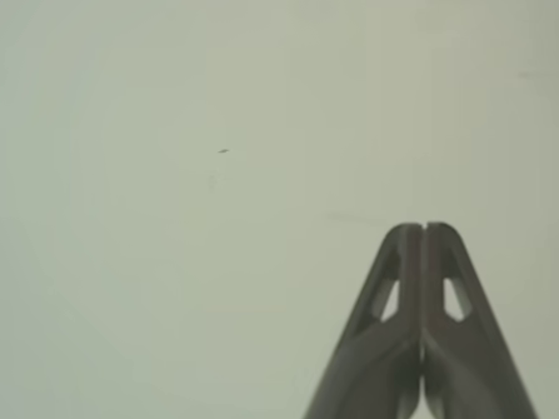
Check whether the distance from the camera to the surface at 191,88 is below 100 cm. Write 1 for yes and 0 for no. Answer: 1
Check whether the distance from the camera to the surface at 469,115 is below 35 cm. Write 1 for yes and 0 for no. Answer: 0
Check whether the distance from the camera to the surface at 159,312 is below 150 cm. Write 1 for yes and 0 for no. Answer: 1
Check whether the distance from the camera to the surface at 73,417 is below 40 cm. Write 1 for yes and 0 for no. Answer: 0
